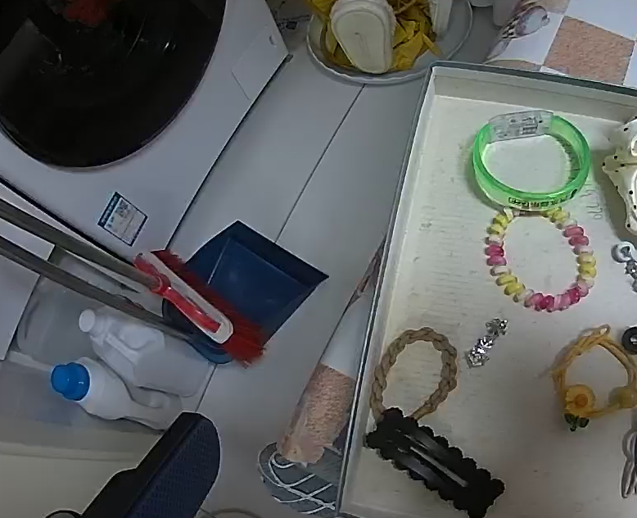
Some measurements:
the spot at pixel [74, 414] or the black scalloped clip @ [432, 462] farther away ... spot at pixel [74, 414]
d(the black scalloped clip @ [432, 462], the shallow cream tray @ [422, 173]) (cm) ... 19
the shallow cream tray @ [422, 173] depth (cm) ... 33
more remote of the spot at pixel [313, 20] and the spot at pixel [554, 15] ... spot at pixel [313, 20]
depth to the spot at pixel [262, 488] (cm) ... 85
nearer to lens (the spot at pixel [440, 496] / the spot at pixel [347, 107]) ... spot at pixel [440, 496]
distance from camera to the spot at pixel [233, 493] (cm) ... 86
